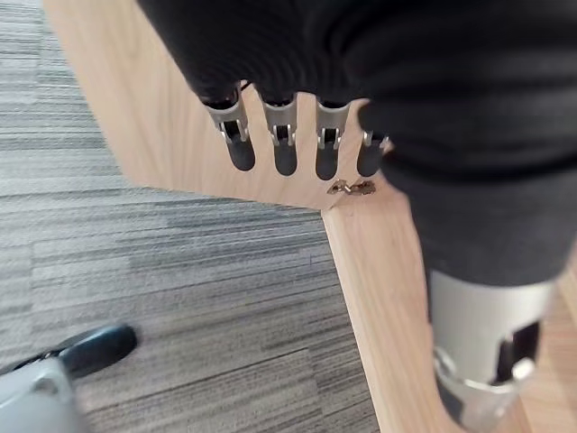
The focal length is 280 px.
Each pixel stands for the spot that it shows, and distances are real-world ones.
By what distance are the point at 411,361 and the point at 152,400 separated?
451 mm

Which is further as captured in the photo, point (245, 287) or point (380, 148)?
point (245, 287)

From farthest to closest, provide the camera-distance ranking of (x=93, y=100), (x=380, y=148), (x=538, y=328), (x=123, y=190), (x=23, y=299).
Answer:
(x=123, y=190)
(x=23, y=299)
(x=93, y=100)
(x=380, y=148)
(x=538, y=328)

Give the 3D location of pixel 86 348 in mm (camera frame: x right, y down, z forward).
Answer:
(-322, 179, 436)

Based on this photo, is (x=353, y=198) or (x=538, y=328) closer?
(x=538, y=328)

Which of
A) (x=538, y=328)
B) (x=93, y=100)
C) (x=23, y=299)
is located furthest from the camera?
(x=23, y=299)

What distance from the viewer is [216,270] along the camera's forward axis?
1.769 ft

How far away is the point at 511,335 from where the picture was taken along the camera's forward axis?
62mm

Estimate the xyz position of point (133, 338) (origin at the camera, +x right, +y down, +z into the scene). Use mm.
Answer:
(-265, 174, 466)

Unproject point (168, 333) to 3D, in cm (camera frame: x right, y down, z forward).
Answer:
(-21.6, 17.2, 48.4)

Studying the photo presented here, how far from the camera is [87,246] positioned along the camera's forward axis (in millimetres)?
484

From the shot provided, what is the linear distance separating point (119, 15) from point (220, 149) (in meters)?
0.181

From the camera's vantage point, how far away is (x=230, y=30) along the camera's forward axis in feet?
0.209

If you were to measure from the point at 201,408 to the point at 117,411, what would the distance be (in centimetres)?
12.3

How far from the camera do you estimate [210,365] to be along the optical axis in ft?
1.604

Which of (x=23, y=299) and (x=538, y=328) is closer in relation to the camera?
(x=538, y=328)

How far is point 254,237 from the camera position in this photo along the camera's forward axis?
582 mm

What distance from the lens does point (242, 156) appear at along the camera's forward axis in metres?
0.166

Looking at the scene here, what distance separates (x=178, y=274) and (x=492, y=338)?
522mm

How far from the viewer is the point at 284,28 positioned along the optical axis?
61mm

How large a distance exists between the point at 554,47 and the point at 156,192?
59.2 centimetres

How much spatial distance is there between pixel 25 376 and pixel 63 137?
1.467ft

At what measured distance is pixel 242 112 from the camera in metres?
0.133
